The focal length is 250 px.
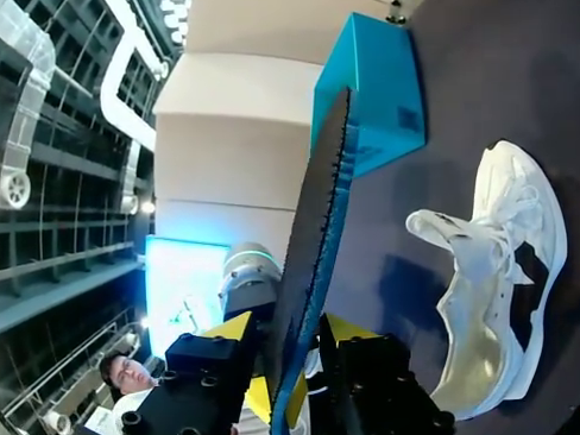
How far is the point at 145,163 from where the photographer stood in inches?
229.39

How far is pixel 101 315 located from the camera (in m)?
4.438

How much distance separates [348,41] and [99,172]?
595.6 cm

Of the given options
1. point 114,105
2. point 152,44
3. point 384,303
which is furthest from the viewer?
point 152,44

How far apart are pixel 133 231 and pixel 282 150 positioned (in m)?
5.902

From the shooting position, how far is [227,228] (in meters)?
1.959

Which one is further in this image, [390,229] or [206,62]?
[206,62]

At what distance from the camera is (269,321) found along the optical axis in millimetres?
222

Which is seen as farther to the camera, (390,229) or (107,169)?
(107,169)

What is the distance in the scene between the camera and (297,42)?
180.8 centimetres

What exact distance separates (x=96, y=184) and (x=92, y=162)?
719 mm

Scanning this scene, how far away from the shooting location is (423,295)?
1.199 ft

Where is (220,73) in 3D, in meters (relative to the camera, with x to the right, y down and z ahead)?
(-0.555, -1.162, 1.720)

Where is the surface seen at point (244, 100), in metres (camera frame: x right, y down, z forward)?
(-0.329, -0.847, 1.654)

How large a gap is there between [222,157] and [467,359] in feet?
5.975

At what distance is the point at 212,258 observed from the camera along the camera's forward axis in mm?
1690

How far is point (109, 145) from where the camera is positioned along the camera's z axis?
4.699 m

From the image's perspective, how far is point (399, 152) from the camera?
1.501 ft

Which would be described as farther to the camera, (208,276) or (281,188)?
(281,188)

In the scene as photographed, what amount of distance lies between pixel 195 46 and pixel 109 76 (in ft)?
10.505

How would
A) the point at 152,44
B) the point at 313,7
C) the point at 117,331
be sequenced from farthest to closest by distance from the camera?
1. the point at 117,331
2. the point at 152,44
3. the point at 313,7

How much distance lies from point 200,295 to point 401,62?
1.790 m

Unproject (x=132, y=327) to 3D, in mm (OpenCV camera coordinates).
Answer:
(-4286, 2969, 5360)
